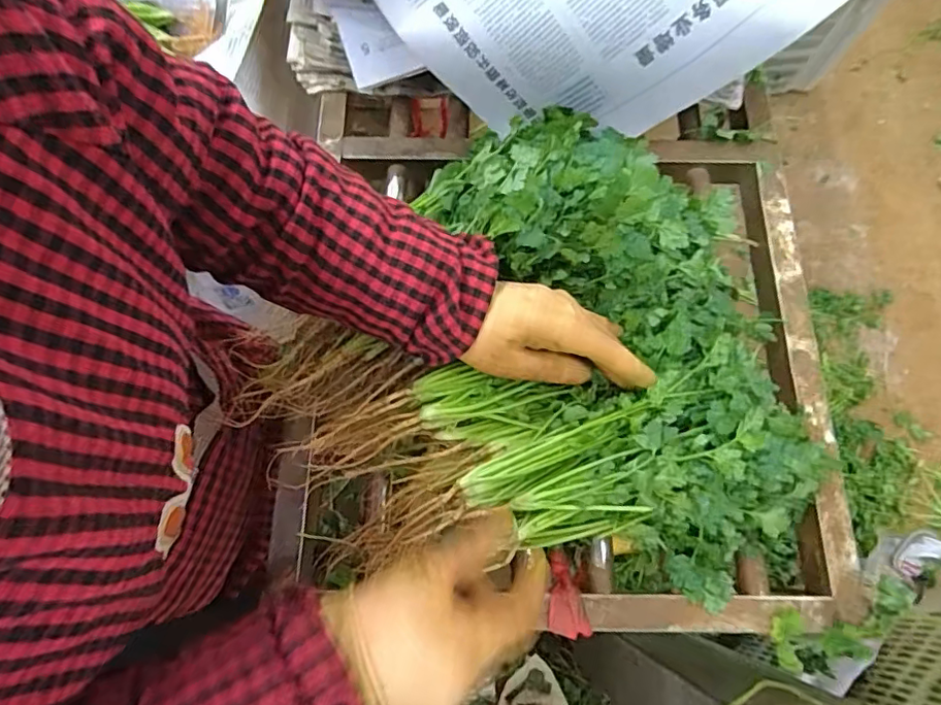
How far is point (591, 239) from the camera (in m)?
0.397
